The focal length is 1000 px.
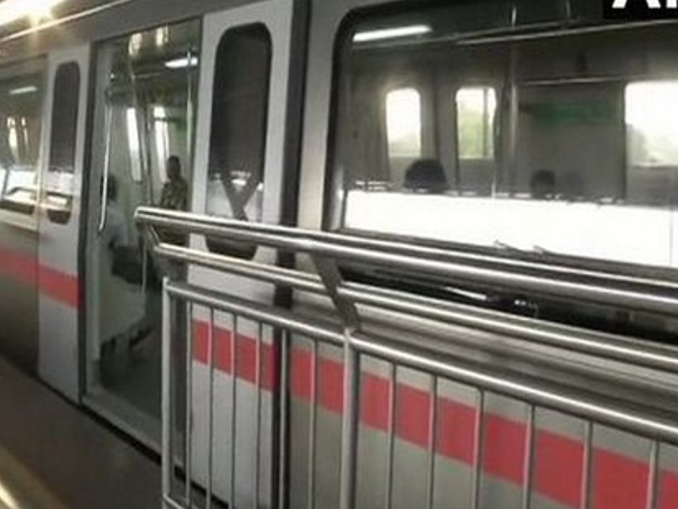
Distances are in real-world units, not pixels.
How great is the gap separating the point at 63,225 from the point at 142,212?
199 cm

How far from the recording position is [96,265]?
16.9 feet

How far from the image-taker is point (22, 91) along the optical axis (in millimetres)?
6251

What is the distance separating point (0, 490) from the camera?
4.17 metres

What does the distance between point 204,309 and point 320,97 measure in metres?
1.07

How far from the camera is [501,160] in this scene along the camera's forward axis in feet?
8.53

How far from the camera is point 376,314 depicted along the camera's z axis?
2939mm

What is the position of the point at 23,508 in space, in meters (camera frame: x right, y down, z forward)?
(-1.25, 1.00, 3.95)

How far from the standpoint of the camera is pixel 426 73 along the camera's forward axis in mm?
2808

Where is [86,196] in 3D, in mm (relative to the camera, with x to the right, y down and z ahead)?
(-1288, -297, 5081)

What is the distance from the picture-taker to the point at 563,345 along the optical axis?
2.06 meters

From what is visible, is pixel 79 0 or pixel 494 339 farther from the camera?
pixel 79 0

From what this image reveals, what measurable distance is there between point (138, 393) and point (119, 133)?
52.7 inches

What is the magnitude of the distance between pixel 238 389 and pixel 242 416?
0.09 metres

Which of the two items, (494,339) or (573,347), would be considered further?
(494,339)

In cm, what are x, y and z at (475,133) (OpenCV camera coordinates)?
(36, -32, 267)

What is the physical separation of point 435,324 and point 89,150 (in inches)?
112

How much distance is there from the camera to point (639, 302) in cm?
178

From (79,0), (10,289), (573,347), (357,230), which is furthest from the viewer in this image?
(10,289)

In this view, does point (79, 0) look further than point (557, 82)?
Yes

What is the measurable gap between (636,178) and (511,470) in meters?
0.79

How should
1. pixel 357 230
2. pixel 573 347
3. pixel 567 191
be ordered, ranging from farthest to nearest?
pixel 357 230 > pixel 567 191 > pixel 573 347

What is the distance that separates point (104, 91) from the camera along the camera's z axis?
16.3 ft
